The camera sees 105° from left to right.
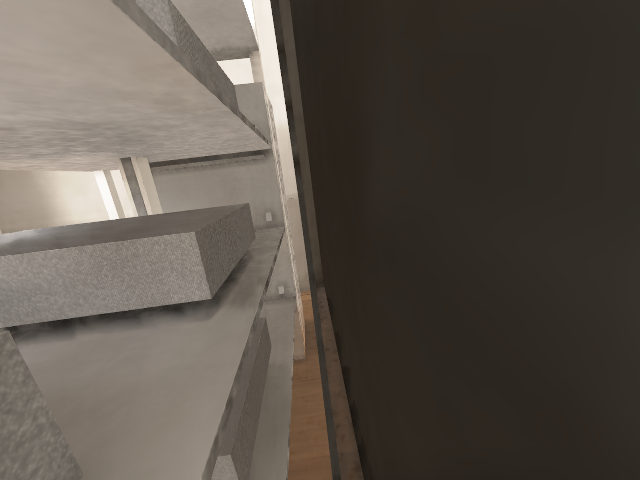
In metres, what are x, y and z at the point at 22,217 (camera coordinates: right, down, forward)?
(-3.061, -0.231, 2.512)

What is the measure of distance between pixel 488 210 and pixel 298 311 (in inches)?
68.69

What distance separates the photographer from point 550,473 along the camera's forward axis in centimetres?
11.7

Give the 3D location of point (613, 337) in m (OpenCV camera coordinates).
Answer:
(0.101, 0.034, 0.084)

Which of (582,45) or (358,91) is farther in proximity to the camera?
(358,91)

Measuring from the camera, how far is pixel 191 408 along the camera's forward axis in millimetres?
352

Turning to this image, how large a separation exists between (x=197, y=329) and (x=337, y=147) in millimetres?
544

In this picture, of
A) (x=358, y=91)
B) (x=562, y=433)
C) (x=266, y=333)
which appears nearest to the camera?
(x=562, y=433)

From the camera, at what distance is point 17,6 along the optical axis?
215mm

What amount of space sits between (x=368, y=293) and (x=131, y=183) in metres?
1.26

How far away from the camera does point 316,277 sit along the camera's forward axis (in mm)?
3028

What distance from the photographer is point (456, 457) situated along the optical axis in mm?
208

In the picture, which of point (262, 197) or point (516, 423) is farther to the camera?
point (262, 197)

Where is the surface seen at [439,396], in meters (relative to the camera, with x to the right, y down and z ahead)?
(0.110, 0.144, 0.225)

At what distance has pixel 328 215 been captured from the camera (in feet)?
3.71

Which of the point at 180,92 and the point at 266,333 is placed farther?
the point at 266,333

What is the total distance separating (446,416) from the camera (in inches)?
8.51

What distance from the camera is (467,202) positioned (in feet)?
0.49

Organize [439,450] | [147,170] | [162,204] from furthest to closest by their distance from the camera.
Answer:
[162,204], [147,170], [439,450]

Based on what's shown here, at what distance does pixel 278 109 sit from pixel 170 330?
2.40 m

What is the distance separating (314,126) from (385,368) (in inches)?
46.74

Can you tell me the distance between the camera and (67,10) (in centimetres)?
22.7

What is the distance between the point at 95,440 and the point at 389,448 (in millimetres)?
474
